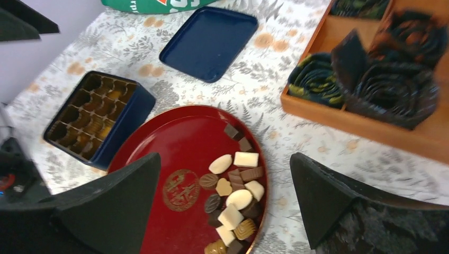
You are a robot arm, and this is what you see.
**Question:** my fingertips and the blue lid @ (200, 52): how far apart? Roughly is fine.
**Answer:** Roughly 0.42 meters.

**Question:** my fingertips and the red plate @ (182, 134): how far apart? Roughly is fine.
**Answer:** Roughly 0.29 meters.

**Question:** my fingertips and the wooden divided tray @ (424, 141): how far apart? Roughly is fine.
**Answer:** Roughly 0.26 meters.

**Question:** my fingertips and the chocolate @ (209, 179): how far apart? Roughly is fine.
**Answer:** Roughly 0.22 meters.

